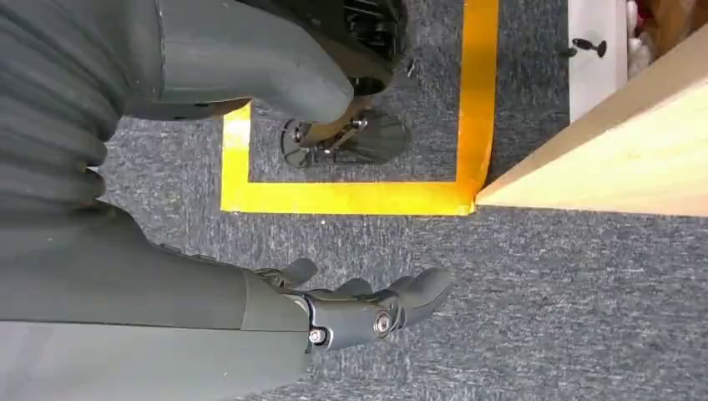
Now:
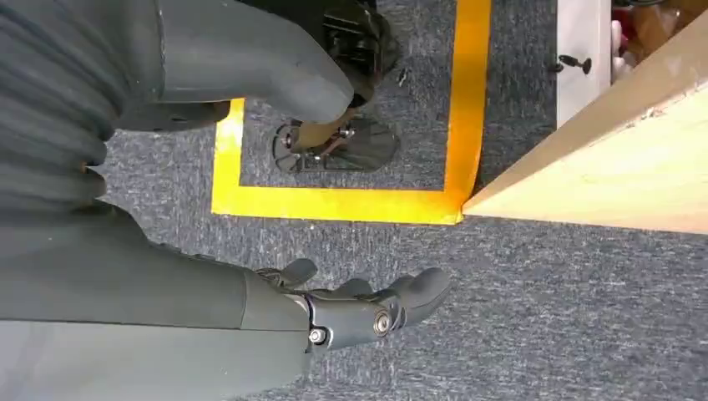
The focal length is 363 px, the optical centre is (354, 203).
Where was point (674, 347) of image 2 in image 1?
[695, 334]
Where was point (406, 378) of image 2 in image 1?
[422, 371]
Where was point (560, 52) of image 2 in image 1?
[573, 36]
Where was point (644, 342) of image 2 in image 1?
[665, 329]
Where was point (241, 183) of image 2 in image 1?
[250, 179]
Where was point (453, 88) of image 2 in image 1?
[463, 76]
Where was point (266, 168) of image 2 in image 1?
[275, 163]
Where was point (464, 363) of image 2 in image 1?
[481, 355]
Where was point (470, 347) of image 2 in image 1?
[487, 339]
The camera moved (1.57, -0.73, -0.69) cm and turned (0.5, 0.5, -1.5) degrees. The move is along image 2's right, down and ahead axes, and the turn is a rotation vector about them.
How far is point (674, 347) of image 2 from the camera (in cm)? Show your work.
In image 1: (695, 334)
Lens distortion: small
Without the rotation = (695, 334) rotated by (-0.5, -0.5, 1.5) degrees = (687, 345)
Parallax in x = 687 - 674 = 13 px
Pixels from centre = 687 - 354 = 333 px
Depth = (focal length * move right - pixels from centre * move ahead) / parallax = (363 * 1.57 - 333 * (-0.69)) / 13 = (569.91 - (-229.77)) / 13 = 799.68 / 13 = 61.5 cm
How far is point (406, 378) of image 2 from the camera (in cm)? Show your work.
In image 1: (422, 371)
Lens distortion: small
Without the rotation = (422, 371) rotated by (-0.5, -0.5, 1.5) degrees = (415, 376)
Parallax in x = 415 - 406 = 9 px, too small to triangulate
Estimated depth: about 69.4 cm
